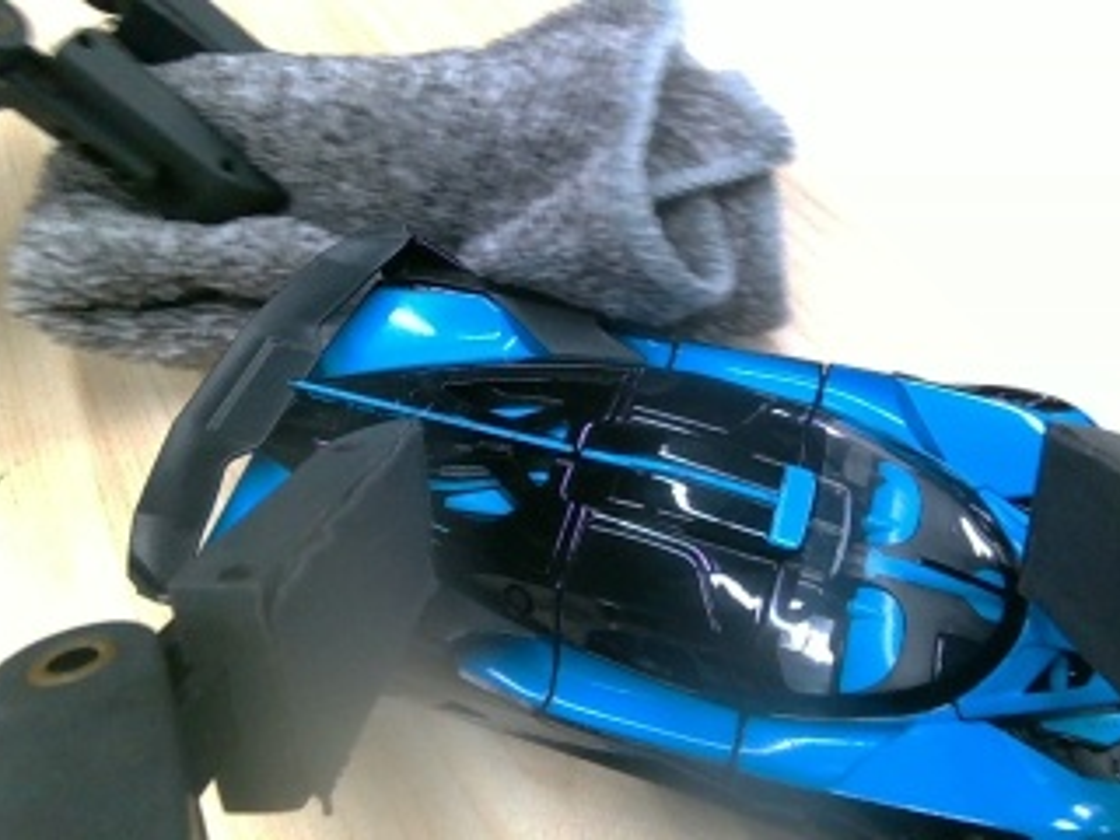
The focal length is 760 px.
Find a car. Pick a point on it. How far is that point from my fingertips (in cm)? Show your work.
Where the fingertips would meet: at (720, 463), depth ≈ 11.2 cm
Car: at (726, 607), depth ≈ 9.4 cm
Ahead = object depth - fingertip depth = 9.4 - 11.2 = -1.8 cm
Right of the fingertips ≈ -0.1 cm
Down from the fingertips ≈ 1.7 cm
Total distance = √(ahead² + right² + down²) = √((-1.8)² + (-0.1)² + 1.7²) = 2.5 cm
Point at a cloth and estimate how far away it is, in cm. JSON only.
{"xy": [572, 155], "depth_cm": 12.0}
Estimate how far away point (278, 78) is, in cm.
13.1
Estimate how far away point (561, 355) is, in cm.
11.9
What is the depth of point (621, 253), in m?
0.12
